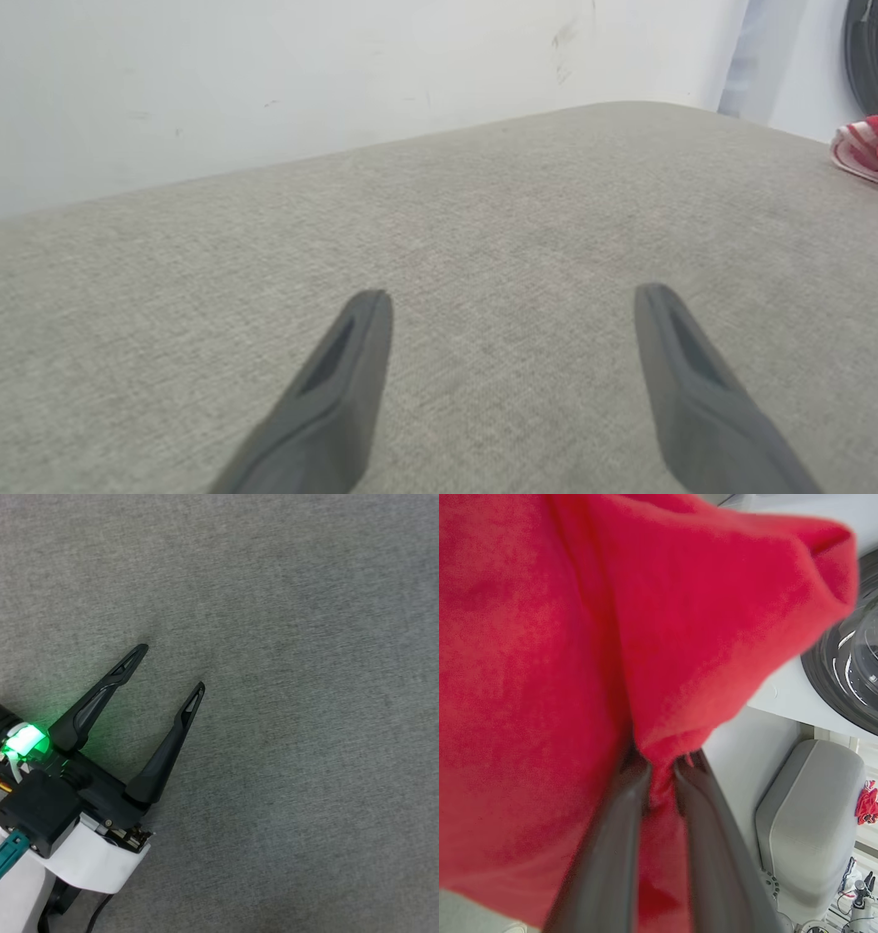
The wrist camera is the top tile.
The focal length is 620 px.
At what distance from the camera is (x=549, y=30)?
0.690 meters

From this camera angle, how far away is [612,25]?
30.19 inches

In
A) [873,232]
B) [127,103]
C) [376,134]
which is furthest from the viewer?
[376,134]

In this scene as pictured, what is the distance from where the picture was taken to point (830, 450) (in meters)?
0.152

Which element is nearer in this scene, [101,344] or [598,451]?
[598,451]

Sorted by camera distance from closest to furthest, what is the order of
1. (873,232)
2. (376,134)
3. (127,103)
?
(873,232)
(127,103)
(376,134)

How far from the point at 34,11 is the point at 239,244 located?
25.1cm

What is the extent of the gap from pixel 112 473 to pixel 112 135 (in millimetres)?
354

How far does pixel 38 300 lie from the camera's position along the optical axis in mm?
214

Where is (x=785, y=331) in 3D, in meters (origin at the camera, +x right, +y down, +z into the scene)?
(0.124, 0.030, 0.203)

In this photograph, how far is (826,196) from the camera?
0.326 metres

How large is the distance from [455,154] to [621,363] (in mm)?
197

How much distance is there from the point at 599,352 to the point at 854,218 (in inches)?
8.19

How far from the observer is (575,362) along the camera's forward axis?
0.602 ft

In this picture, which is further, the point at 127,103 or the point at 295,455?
the point at 127,103

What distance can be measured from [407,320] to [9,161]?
0.334 m

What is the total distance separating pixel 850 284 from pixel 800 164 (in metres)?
0.175

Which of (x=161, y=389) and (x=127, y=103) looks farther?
(x=127, y=103)

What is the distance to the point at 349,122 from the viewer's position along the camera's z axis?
1.856 ft

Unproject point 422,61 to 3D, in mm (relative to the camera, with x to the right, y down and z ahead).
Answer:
(-14, -175, 593)

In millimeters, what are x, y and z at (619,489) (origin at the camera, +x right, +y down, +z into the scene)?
(43, 58, 141)

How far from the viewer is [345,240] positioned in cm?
25.4

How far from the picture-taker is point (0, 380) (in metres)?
0.176
